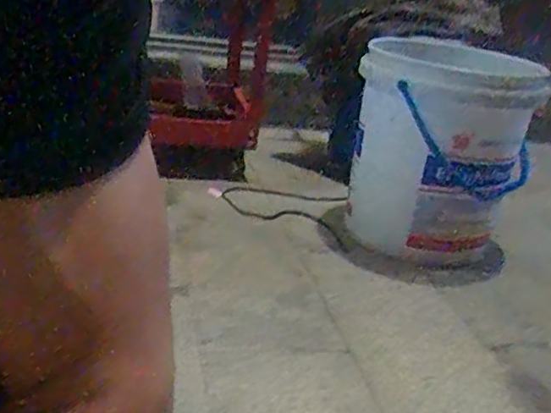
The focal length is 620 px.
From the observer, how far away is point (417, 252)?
111.5cm

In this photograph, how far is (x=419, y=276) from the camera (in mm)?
1137

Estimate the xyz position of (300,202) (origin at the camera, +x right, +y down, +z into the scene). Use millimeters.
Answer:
(47, -7, 1192)

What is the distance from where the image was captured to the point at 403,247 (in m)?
1.13

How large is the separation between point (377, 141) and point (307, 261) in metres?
0.27

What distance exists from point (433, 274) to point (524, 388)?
0.34 m

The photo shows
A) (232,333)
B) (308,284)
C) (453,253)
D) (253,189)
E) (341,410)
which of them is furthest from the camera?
(253,189)

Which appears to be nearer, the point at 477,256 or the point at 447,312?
the point at 447,312

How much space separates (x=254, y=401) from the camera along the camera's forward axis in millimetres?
738

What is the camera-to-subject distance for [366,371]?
0.81 m

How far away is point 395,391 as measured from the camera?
77.7cm

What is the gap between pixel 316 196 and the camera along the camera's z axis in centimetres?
127.7

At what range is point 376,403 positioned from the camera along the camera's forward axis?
0.75 m

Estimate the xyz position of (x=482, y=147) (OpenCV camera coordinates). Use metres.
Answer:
(0.343, -0.098, 1.051)

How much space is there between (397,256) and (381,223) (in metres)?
0.07

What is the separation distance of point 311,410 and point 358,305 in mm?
235

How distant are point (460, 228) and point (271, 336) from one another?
1.377 ft

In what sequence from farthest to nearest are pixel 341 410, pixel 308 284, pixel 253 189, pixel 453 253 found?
pixel 253 189
pixel 453 253
pixel 308 284
pixel 341 410

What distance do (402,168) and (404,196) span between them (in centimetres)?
4.7

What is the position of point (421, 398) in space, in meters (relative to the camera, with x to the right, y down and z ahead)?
(0.178, 0.235, 0.773)

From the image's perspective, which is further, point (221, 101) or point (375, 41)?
point (221, 101)

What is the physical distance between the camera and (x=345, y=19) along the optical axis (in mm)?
1265
